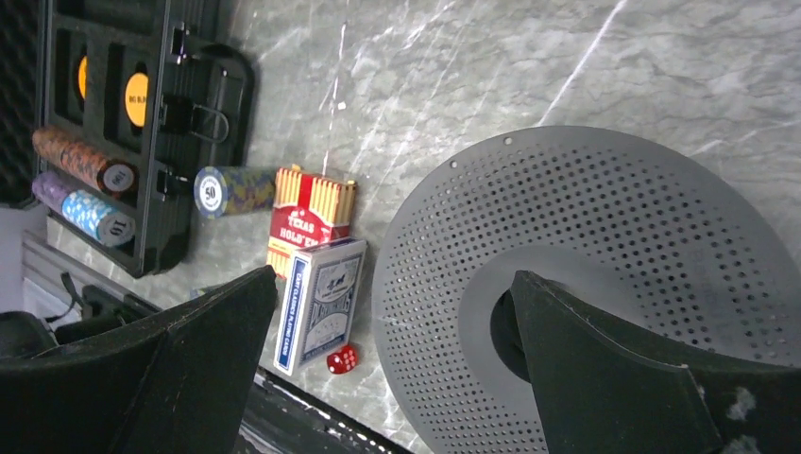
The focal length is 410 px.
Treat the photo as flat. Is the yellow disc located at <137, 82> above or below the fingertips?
above
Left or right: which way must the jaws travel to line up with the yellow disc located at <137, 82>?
left
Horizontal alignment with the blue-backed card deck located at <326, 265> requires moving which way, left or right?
left
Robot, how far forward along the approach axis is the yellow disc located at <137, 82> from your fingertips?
26.8 cm
